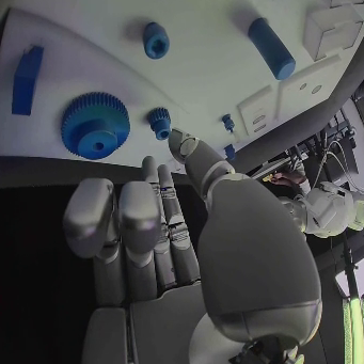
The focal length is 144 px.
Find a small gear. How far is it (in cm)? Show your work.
Location: (159, 120)
Endpoints: (150, 127), (170, 119)
Size in pixels = √((170 - 150)² + (127 - 119)²) = 22 px
Physical size ≈ 2.1 cm
Depth = focal length · physical size / size in pixels = 144 · 2.1 / 22 = 13.7 cm
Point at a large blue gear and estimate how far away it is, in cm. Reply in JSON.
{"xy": [95, 124], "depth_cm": 8.7}
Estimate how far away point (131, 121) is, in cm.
12.4
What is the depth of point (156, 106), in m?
0.124
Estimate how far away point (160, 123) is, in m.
0.128
